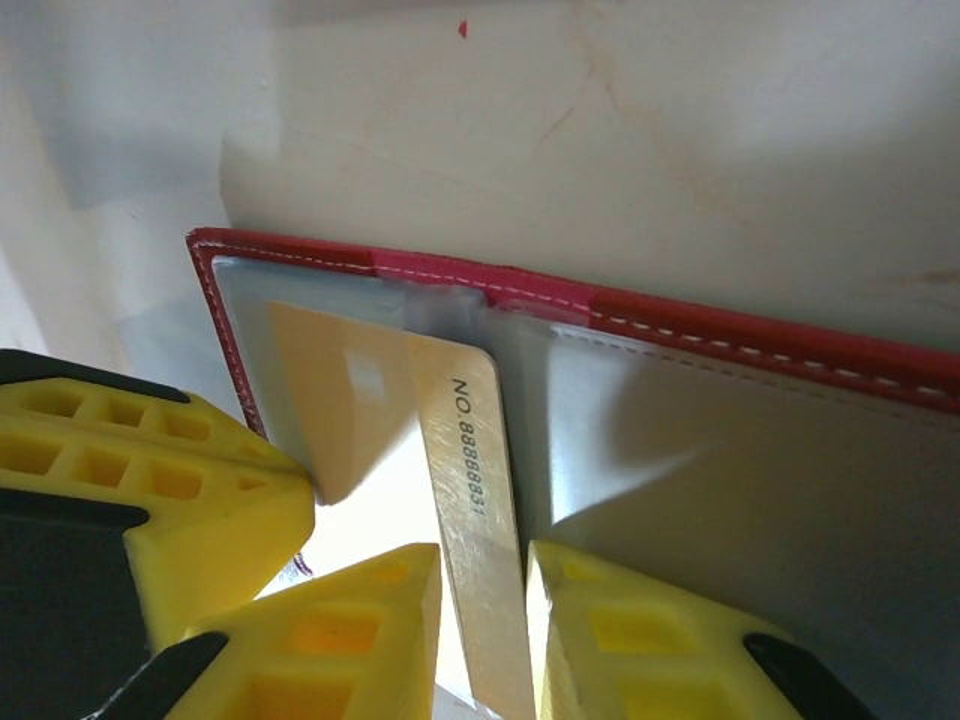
What would it take, sideways and vertically, for the arm to point at the tan-orange card at pixel [458, 435]? Answer: left by 4 millimetres / up by 23 millimetres
Say the depth of the tan-orange card at pixel [458, 435]. Answer: about 88 millimetres
